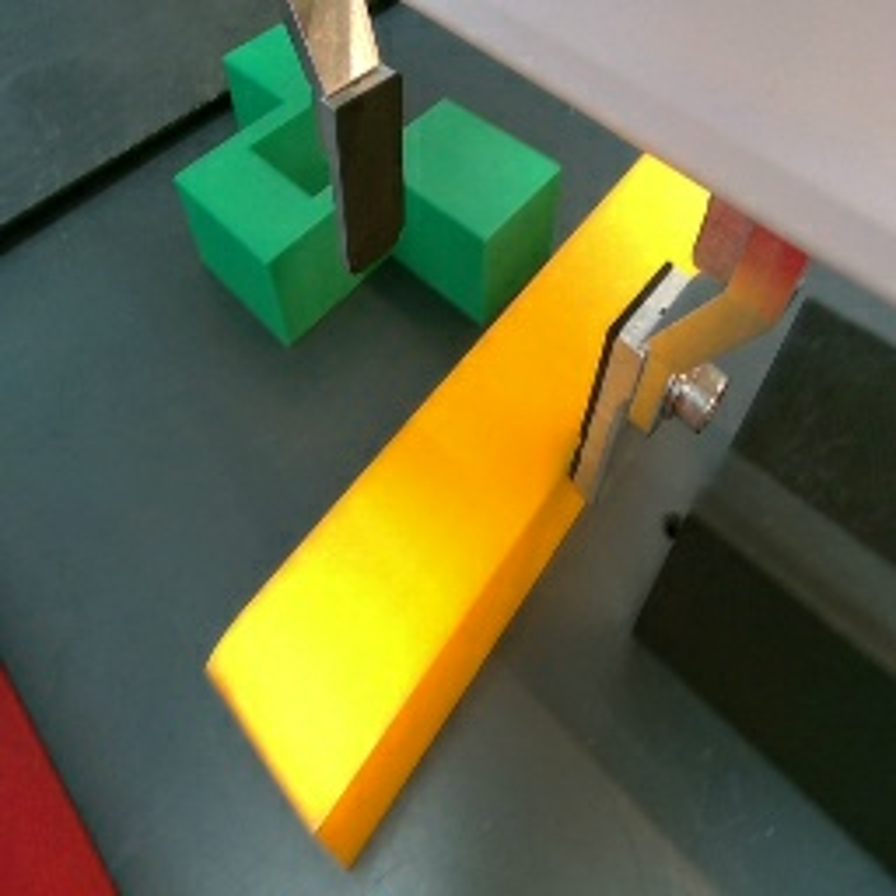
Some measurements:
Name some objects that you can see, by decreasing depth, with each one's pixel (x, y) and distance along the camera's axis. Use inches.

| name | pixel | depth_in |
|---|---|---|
| green block | [481, 204] | 7.6 |
| yellow block | [369, 635] | 4.5 |
| black block | [775, 600] | 4.3 |

